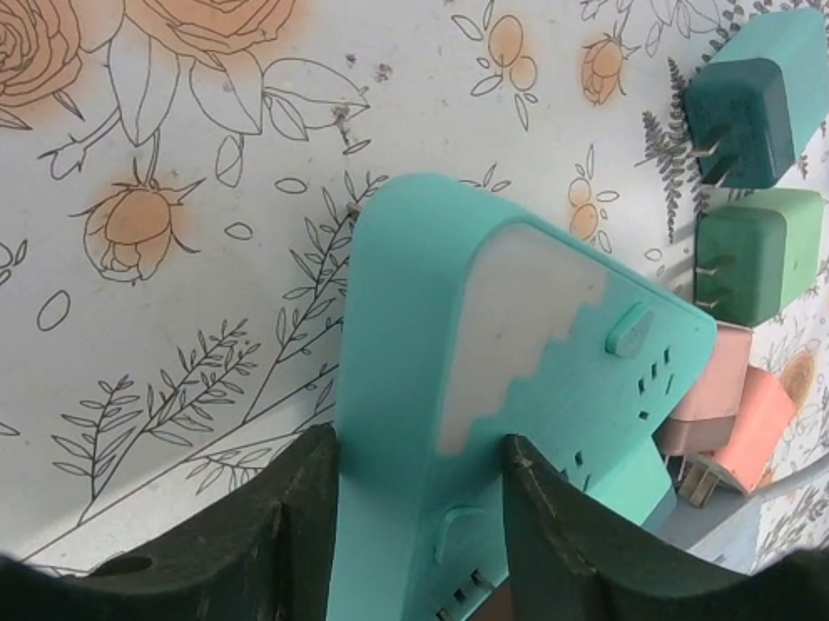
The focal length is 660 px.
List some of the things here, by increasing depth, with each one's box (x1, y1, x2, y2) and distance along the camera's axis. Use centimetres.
teal plastic block: [587, 441, 675, 533], 21.3 cm
green plastic block: [695, 189, 824, 327], 22.8 cm

